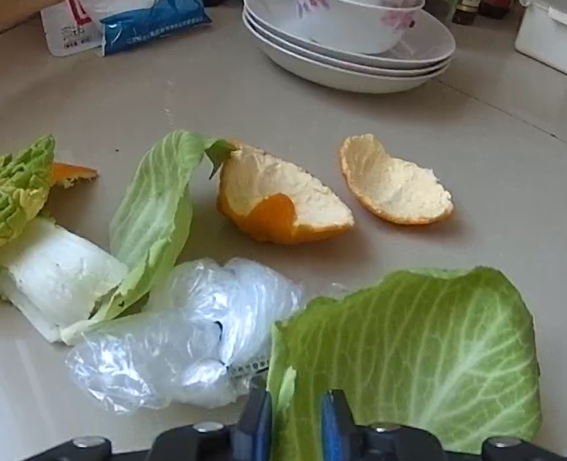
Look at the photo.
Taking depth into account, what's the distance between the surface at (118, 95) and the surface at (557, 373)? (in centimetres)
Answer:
Around 33.4 centimetres.
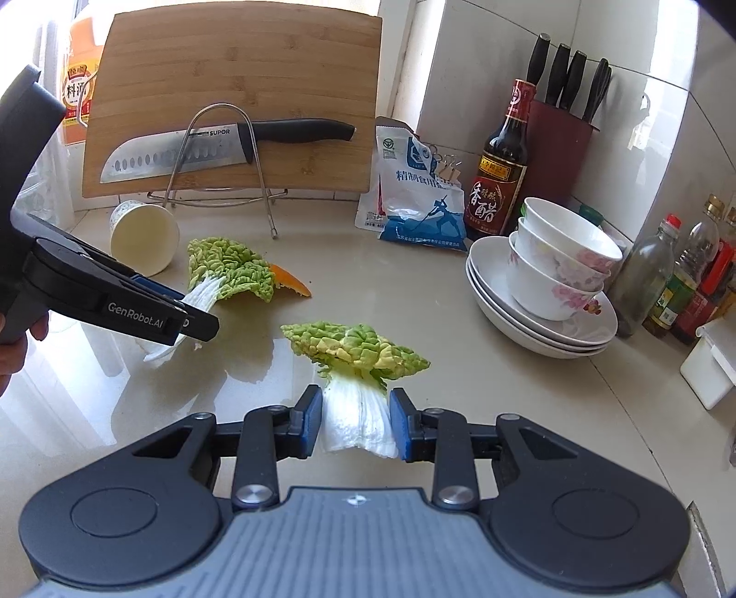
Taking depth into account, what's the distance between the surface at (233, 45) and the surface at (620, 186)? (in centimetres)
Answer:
Around 54.5 centimetres.
